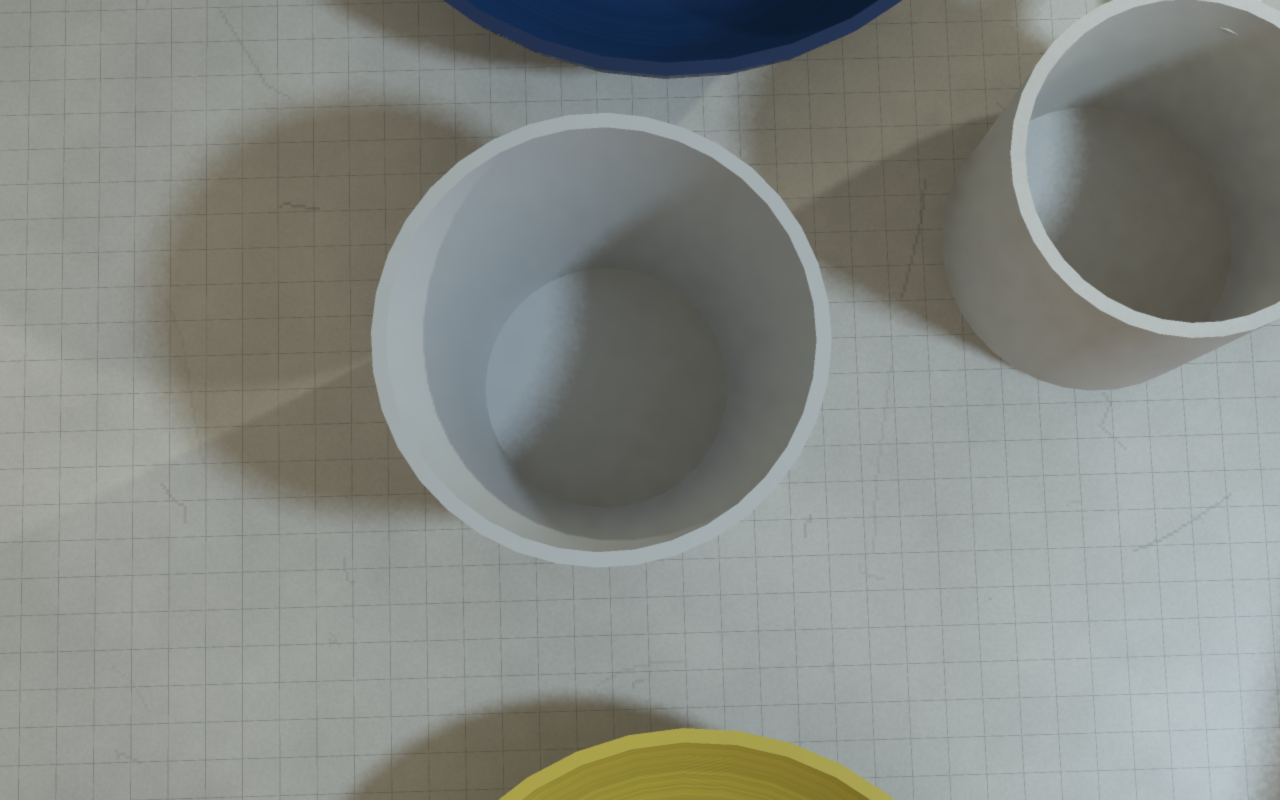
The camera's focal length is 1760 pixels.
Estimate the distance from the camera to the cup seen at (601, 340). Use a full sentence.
The z-distance from the camera to the cup seen at (601, 340) is 423 mm.
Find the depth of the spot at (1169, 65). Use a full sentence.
The range from the camera to the spot at (1169, 65) is 396 mm.
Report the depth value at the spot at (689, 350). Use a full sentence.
The z-distance from the camera to the spot at (689, 350) is 423 mm.
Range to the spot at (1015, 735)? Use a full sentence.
From the lens, the spot at (1015, 735) is about 416 mm away.
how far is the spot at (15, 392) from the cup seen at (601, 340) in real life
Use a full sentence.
The direct distance between the cup seen at (601, 340) and the spot at (15, 392) works out to 142 mm.
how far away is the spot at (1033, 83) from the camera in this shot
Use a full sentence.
The camera is separated from the spot at (1033, 83) by 355 mm.
